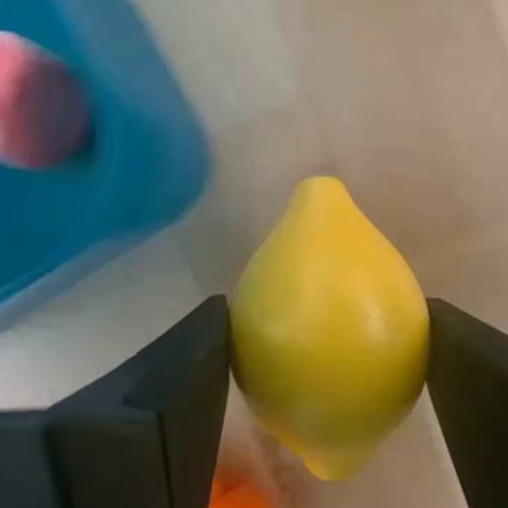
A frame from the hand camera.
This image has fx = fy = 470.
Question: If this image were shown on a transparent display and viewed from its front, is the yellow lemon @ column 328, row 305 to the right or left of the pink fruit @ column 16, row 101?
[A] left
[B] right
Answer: B

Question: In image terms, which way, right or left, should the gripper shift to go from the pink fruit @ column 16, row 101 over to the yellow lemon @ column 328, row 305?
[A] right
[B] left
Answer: A

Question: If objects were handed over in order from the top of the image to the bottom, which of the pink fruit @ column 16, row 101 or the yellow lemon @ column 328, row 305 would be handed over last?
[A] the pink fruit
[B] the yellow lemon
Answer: B

